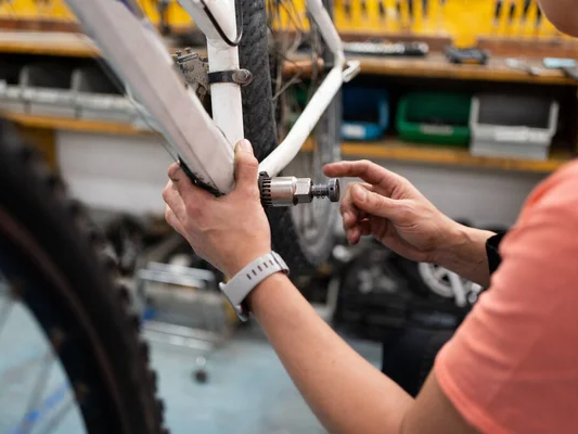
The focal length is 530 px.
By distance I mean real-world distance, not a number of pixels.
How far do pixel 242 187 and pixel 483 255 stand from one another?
41cm

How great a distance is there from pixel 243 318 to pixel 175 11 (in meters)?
1.65

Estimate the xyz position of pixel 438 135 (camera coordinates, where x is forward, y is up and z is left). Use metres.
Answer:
(1.52, 0.23, -0.42)

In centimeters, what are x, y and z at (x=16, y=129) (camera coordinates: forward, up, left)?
(34, 6, 17)

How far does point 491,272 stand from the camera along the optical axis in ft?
2.28

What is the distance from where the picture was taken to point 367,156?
1.58 m

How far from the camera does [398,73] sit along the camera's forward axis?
1.43m

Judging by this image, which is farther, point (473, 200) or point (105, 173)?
point (105, 173)

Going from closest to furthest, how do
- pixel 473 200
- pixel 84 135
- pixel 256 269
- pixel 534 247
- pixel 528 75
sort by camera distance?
pixel 534 247 < pixel 256 269 < pixel 528 75 < pixel 473 200 < pixel 84 135

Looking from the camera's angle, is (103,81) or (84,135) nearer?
(103,81)

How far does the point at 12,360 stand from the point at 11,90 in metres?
0.87

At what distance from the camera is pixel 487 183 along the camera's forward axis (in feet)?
6.04

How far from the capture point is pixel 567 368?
362mm

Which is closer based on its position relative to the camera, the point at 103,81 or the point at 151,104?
the point at 151,104

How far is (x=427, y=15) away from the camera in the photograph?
1744 millimetres

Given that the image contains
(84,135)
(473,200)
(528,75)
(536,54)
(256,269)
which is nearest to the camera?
(256,269)

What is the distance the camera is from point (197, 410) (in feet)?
4.79

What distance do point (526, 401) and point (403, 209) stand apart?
39 cm

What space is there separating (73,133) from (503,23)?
1696 mm

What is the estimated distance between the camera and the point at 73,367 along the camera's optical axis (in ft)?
1.18

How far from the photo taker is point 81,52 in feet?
5.29

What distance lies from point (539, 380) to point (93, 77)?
1767 millimetres

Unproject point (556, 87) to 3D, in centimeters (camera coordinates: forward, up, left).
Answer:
(161, 39, -80)
